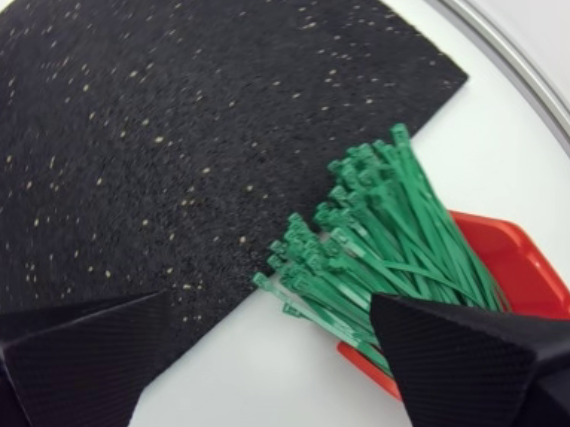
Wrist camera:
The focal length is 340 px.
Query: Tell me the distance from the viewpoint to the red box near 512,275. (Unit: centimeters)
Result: 22.4
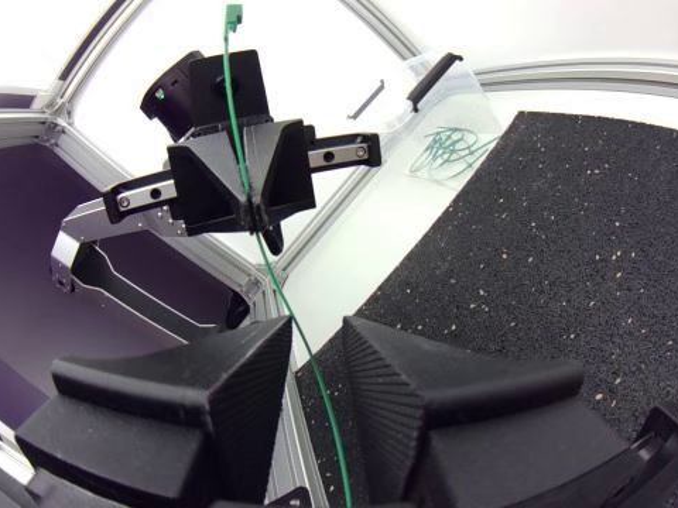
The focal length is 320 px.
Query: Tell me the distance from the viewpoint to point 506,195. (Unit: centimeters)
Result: 38.2
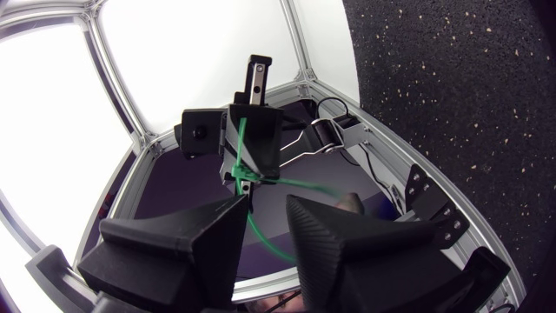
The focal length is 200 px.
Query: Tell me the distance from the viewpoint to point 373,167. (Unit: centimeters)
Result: 52.5
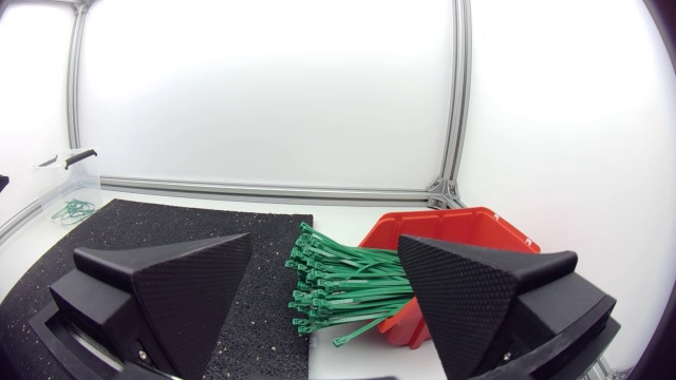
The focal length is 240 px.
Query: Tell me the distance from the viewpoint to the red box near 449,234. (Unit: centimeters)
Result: 32.7
